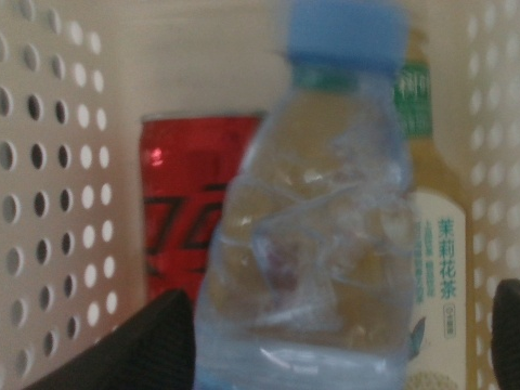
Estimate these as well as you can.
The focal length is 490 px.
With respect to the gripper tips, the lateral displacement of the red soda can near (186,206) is 6.0 cm left.
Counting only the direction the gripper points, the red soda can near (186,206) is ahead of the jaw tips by 8.2 cm.
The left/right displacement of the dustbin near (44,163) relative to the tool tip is 10.6 cm left.
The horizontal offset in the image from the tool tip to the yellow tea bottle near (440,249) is 4.6 cm right.
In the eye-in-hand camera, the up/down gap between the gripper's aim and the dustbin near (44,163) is 1.9 cm up.
